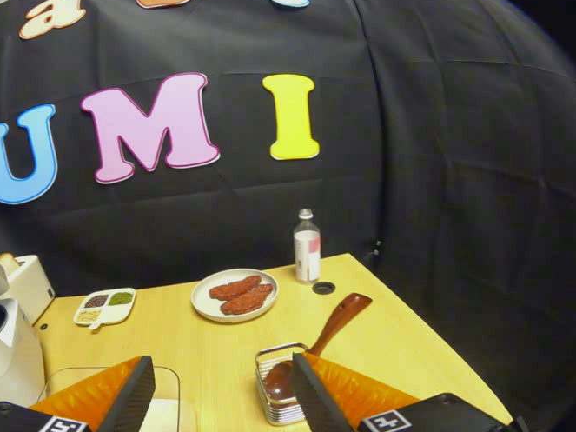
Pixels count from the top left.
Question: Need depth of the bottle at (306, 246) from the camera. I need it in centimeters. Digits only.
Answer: 65.5

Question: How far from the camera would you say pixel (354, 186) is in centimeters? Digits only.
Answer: 100.5

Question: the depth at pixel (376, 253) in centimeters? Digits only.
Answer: 114.6

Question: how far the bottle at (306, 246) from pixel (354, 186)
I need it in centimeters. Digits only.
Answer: 45.3

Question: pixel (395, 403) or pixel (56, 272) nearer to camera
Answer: pixel (395, 403)

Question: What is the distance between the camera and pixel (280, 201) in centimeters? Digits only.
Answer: 89.0

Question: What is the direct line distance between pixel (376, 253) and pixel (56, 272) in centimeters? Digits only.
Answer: 120.1

